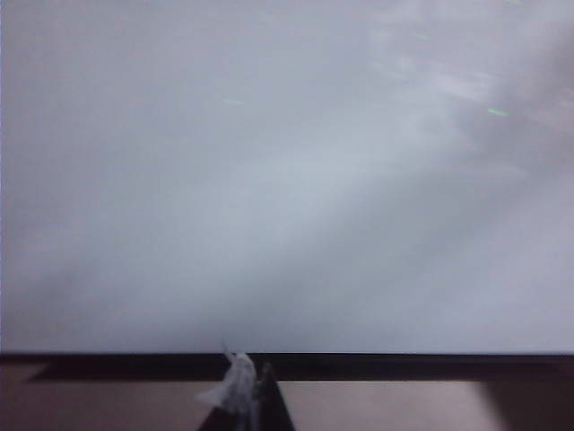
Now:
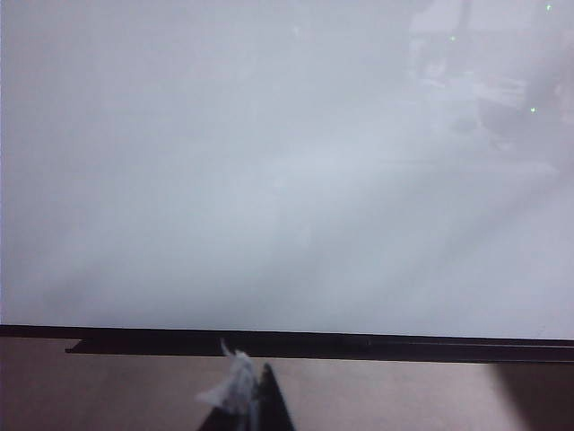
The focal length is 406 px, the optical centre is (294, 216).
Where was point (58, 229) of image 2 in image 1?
[14, 255]
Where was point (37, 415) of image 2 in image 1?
out of view
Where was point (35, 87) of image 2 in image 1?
out of view
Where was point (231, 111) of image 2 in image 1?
[193, 134]
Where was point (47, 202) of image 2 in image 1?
[1, 228]
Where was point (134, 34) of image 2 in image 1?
[87, 55]
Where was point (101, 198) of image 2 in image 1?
[58, 224]
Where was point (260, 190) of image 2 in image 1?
[226, 213]
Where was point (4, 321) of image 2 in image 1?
out of view
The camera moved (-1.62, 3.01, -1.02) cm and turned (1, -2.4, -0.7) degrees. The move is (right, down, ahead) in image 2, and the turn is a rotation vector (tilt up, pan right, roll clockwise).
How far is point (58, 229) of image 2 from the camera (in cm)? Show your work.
Match in image 1: (14, 255)
Lens distortion: small
Without the rotation = (14, 255) rotated by (-1, 2.4, 0.7) degrees = (37, 258)
Shift in y = 258 - 229 = 29 px
Pixels from centre = 258 - 216 = 42 px
Depth = (focal length * move down - pixels from centre * move ahead) / shift = (406 * 3.01 - 42 * (-1.02)) / 29 = (1222.06 - (-42.84)) / 29 = 1264.9 / 29 = 43.6 cm
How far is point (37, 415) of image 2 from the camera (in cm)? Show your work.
Match in image 1: out of view, so can't triangulate
Depth ~ 36.9 cm
